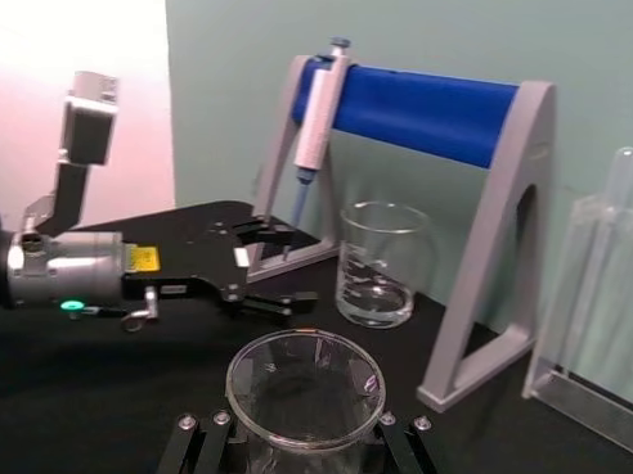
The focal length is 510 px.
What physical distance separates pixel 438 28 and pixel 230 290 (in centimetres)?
36.4

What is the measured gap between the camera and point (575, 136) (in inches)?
18.25

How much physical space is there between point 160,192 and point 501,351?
83.9 centimetres

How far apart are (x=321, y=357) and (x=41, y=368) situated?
389 mm

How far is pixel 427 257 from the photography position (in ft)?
2.075

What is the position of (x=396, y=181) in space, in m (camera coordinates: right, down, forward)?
(0.100, -0.070, 0.642)

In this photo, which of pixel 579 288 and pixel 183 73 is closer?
pixel 579 288

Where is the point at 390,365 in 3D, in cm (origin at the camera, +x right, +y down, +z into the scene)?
(7.1, 12.4, 50.2)

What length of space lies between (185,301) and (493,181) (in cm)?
35.4

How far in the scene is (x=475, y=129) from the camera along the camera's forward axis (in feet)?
1.397

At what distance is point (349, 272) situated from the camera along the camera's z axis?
21.64 inches

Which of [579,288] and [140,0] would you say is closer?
[579,288]

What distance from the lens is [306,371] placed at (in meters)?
0.174

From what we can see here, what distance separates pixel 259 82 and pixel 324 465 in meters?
0.736

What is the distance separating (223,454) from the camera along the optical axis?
0.462 feet

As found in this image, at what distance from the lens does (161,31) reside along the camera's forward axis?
993 mm

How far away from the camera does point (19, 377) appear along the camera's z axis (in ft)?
1.445

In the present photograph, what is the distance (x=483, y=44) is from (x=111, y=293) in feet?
1.373

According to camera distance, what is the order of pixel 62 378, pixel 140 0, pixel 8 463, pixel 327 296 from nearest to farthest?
1. pixel 8 463
2. pixel 62 378
3. pixel 327 296
4. pixel 140 0

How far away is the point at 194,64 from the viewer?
0.947 m

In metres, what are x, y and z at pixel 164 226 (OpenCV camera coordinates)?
(-0.234, -0.016, 0.761)

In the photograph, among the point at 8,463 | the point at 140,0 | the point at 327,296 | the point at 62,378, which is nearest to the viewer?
the point at 8,463

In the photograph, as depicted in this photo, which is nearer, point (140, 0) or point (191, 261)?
point (191, 261)
